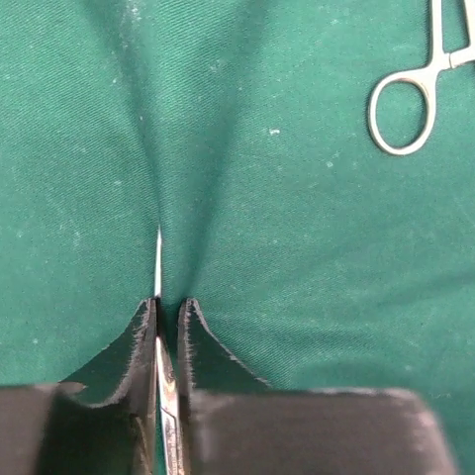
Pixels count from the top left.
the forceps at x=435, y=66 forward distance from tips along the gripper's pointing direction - 53 mm
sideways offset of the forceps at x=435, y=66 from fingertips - Right: 93 mm
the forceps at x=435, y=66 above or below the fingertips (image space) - Above
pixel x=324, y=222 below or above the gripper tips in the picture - Above
